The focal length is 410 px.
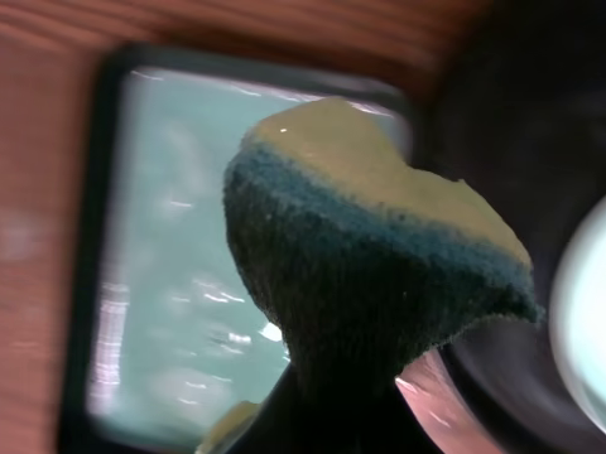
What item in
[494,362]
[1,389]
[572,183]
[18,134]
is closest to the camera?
[572,183]

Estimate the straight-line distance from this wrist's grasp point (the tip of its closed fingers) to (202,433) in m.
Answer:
0.23

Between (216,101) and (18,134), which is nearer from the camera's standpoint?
(216,101)

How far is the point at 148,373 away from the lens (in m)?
0.29

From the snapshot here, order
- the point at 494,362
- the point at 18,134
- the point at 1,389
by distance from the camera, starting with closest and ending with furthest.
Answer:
the point at 494,362
the point at 18,134
the point at 1,389

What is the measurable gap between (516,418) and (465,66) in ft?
0.71

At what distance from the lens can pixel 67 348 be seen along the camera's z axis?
0.986ft

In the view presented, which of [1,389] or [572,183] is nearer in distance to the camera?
[572,183]

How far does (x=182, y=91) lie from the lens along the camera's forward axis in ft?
0.84

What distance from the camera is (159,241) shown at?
0.898 ft

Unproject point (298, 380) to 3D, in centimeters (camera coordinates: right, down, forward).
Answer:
(-0.1, 2.7, 7.3)

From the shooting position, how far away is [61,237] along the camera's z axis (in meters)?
0.29

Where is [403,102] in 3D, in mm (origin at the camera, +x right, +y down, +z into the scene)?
(59, -73, 237)

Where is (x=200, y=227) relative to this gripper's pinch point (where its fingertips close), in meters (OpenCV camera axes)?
(-0.072, -0.033, 0.173)

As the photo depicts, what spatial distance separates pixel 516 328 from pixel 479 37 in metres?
0.17

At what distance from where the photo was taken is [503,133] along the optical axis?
0.746 feet

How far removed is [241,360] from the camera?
273 mm

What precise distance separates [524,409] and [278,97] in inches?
9.66

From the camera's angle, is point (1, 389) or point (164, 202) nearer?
point (164, 202)

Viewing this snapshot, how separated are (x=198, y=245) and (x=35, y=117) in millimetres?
140

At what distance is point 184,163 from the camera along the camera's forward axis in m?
0.26

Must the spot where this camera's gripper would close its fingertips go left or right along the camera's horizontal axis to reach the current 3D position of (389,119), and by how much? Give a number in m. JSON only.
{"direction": "right", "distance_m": 0.044}

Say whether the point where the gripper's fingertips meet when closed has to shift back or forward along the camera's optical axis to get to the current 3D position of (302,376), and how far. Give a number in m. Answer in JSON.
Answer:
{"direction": "back", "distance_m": 0.018}

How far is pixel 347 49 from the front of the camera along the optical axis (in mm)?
243

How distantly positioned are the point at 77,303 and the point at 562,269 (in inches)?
12.44

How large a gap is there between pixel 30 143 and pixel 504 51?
305 mm

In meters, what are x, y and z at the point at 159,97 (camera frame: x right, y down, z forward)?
(-0.088, -0.080, 0.260)
